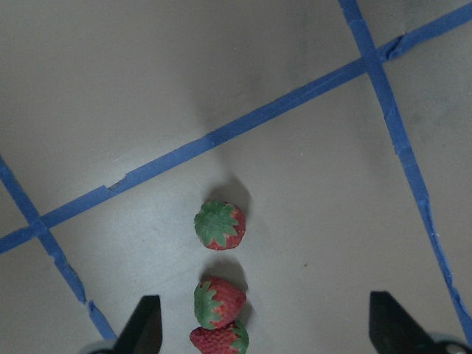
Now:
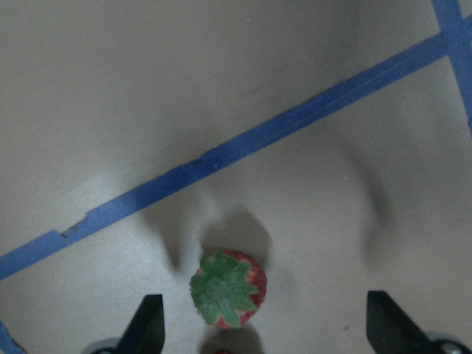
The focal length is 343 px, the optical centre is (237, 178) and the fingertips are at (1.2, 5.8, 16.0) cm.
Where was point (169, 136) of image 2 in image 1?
[183, 123]
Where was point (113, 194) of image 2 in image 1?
[145, 161]
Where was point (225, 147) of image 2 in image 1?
[219, 131]
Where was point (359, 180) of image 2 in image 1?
[310, 155]
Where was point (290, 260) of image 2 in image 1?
[264, 212]
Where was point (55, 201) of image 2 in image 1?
[106, 165]
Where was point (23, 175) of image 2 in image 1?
[86, 147]
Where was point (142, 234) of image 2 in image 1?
[163, 190]
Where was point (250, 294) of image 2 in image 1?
[233, 224]
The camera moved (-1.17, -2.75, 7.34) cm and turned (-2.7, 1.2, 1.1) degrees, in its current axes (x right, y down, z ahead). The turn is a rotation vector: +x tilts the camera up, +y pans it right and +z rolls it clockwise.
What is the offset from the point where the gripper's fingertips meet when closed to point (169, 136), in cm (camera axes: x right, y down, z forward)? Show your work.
Match in image 1: (183, 123)
Lens distortion: small
Without the rotation = (183, 123) rotated by (2.7, -1.2, -1.1) degrees = (174, 107)
Parallax in y = 107 - 136 = -29 px
Pixels from centre = 107 - 178 = -71 px
Depth = (focal length * move down - pixels from centre * move ahead) / parallax = (343 * (-2.75) - (-71) * 7.34) / (-29) = (-943.25 - (-521.14)) / (-29) = -422.11 / (-29) = 14.6 cm
Right of the camera = (x - centre x) * depth / focal length = (169 - 237) * 14.6 / 343 = -2.9 cm
Down from the camera = (y - centre y) * depth / focal length = (136 - 178) * 14.6 / 343 = -1.8 cm
From the fingertips = (right, down, depth) - fingertips = (-2.9, -1.8, 14.6) - (1.2, 5.8, 16.0) = (-4.1, -7.6, -1.4) cm
Is that point where the fingertips would close? no
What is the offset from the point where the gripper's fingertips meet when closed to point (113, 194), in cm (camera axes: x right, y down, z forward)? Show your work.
Match in image 1: (145, 161)
Lens distortion: small
Without the rotation = (145, 161) rotated by (2.7, -1.2, -1.1) degrees = (136, 146)
Parallax in y = 146 - 194 = -48 px
Pixels from centre = 146 - 178 = -32 px
Depth = (focal length * move down - pixels from centre * move ahead) / parallax = (343 * (-2.75) - (-32) * 7.34) / (-48) = (-943.25 - (-234.88)) / (-48) = -708.37 / (-48) = 14.8 cm
Right of the camera = (x - centre x) * depth / focal length = (113 - 237) * 14.8 / 343 = -5.4 cm
Down from the camera = (y - centre y) * depth / focal length = (194 - 178) * 14.8 / 343 = 0.7 cm
From the fingertips = (right, down, depth) - fingertips = (-5.4, 0.7, 14.8) - (1.2, 5.8, 16.0) = (-6.6, -5.1, -1.2) cm
Is that point where the fingertips would close? no
